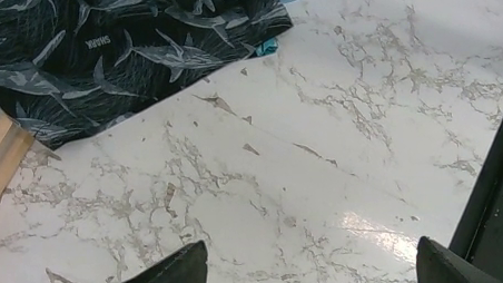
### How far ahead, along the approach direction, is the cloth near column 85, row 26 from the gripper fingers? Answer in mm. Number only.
355

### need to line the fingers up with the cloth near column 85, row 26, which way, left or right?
left

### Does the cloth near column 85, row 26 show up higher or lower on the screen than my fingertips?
higher

